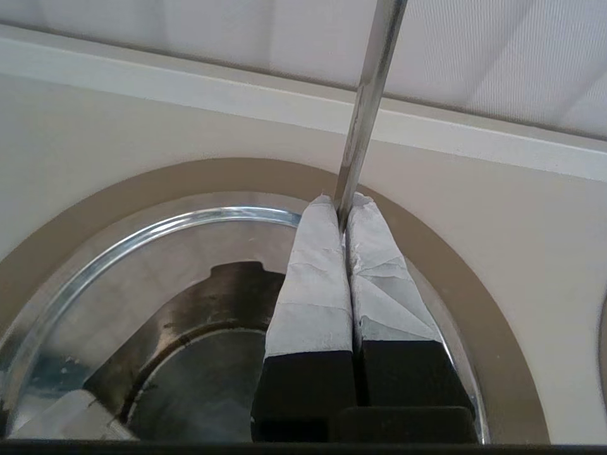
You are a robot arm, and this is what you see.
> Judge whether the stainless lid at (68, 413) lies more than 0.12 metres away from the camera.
yes
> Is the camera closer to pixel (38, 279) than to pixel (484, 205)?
yes
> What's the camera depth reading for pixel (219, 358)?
about 0.22 metres
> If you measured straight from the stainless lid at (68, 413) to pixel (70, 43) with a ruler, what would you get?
about 0.24 metres
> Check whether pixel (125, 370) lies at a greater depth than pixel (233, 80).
no
